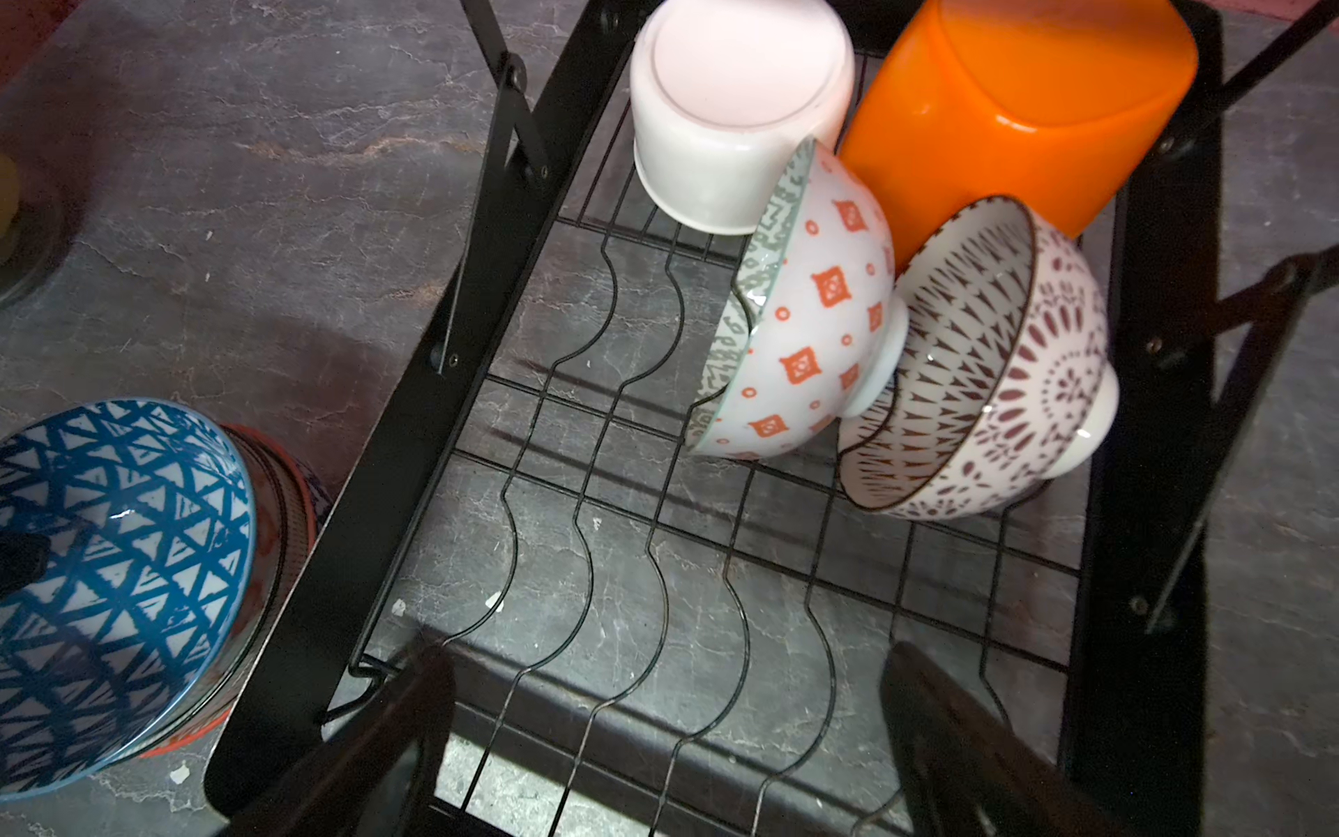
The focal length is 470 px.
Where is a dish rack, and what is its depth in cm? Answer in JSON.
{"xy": [667, 605], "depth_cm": 20.9}
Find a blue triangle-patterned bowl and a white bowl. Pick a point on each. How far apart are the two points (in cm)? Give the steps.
Blue triangle-patterned bowl: at (123, 478), depth ≈ 19.6 cm
White bowl: at (741, 68), depth ≈ 20.6 cm
Offset in the image plane ≈ 30.8 cm
Depth offset = 20.6 - 19.6 = 1.0 cm
Straight-line distance = √(offset in the image plane² + depth offset²) = √(30.8² + 1.0²) = 30.8 cm
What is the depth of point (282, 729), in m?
0.173
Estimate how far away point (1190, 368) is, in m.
0.175
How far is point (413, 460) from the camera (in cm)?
20.0
